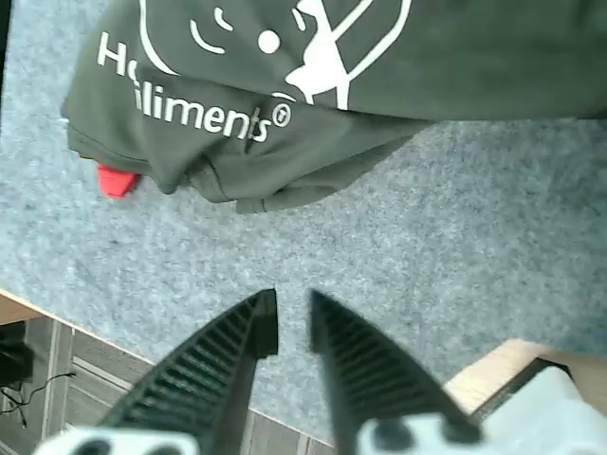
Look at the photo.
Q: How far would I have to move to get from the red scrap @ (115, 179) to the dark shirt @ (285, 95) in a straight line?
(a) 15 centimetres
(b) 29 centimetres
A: a
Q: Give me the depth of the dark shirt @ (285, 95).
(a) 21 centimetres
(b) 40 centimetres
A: a
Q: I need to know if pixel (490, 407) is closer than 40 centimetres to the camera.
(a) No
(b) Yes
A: b
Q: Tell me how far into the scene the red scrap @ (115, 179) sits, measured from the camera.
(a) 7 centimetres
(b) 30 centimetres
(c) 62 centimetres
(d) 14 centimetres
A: b
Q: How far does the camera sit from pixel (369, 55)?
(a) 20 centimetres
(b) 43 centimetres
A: a
